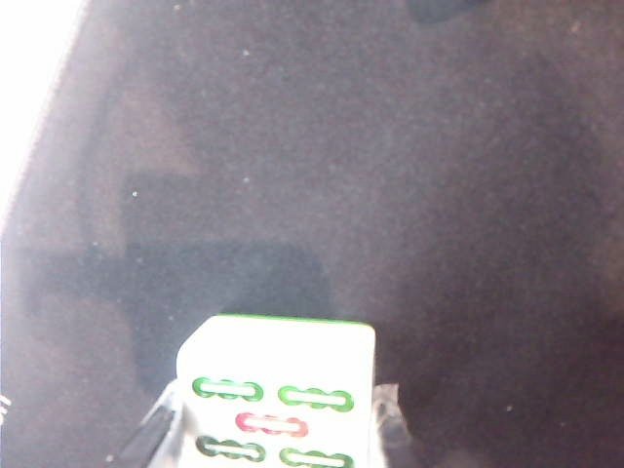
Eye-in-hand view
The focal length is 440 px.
Which of pixel <91, 251> and pixel <247, 406> is the camera farther from?
a) pixel <247, 406>
b) pixel <91, 251>
b
what is distance between pixel <91, 251> and pixel <175, 245>
Report lengths in inches. No need to be exact.
1 inch.
i need the depth for pixel <175, 245>
a) 19 inches
b) 9 inches
c) 5 inches
c
